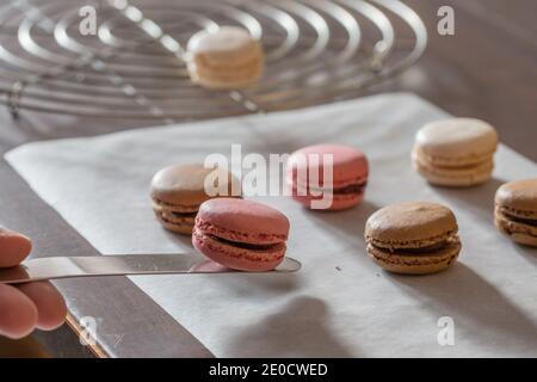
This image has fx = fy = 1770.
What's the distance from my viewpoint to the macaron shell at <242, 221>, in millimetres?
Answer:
about 837 millimetres
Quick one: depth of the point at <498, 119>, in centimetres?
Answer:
about 106.8 centimetres
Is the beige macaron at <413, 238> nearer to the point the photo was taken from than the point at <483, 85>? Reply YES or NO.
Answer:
YES
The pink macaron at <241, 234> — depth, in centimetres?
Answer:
about 83.6 centimetres
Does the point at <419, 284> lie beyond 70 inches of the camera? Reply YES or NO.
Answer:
NO
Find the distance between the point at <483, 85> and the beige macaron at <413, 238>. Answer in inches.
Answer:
about 11.8 inches
